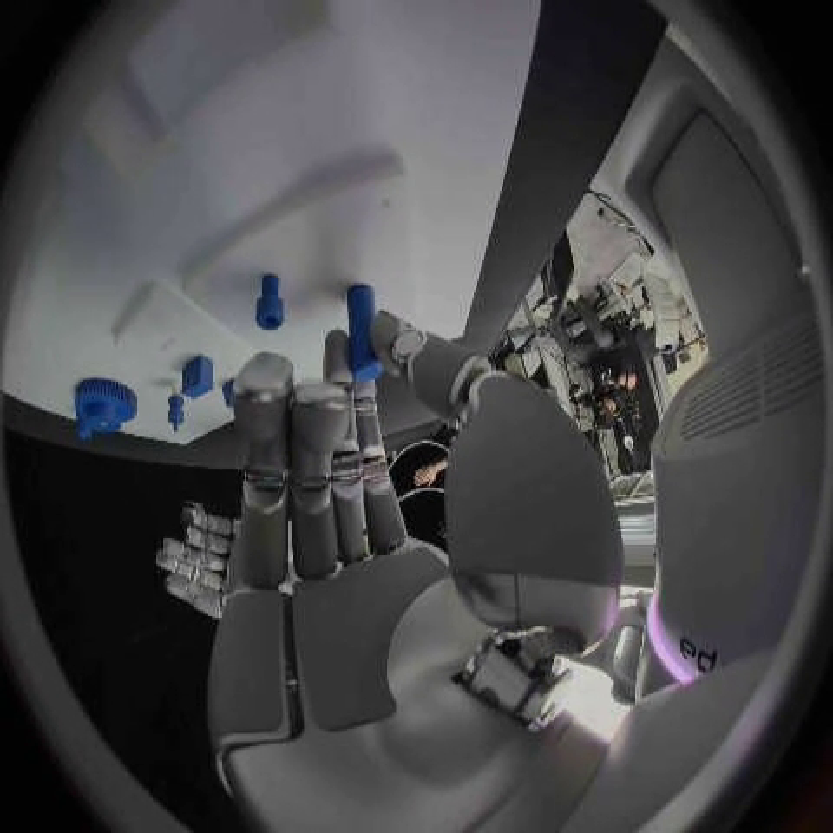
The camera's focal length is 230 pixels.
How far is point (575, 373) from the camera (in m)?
2.252
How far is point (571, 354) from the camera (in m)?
1.962
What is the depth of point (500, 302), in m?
0.185
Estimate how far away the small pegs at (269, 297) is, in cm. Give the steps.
Actual span ≈ 2.1 cm
Edges: (269, 275), (269, 330)
Span in pixels = 330 - 275 = 55 px
Distance = focal length * actual span / span in pixels = 230 * 2.1 / 55 = 8.8 cm
